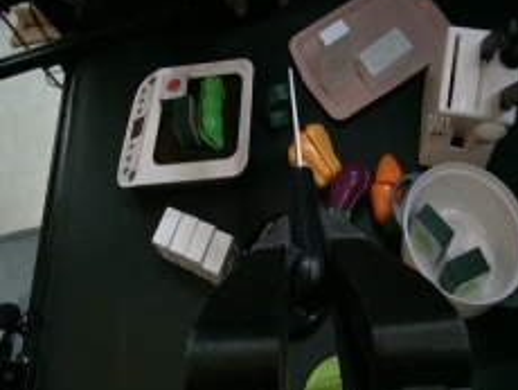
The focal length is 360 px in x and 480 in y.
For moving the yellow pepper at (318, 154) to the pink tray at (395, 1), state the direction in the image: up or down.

up

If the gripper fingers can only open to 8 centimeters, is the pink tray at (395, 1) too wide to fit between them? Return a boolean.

True

